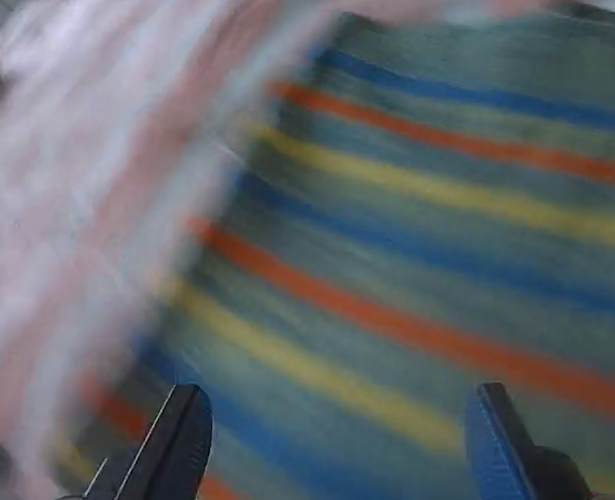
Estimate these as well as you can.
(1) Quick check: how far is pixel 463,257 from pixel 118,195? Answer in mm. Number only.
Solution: 203
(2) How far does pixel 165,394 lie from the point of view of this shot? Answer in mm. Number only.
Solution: 212
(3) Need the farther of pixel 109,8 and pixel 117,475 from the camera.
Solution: pixel 109,8
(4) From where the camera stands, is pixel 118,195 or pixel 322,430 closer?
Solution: pixel 322,430
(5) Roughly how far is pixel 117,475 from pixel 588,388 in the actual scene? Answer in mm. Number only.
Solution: 114
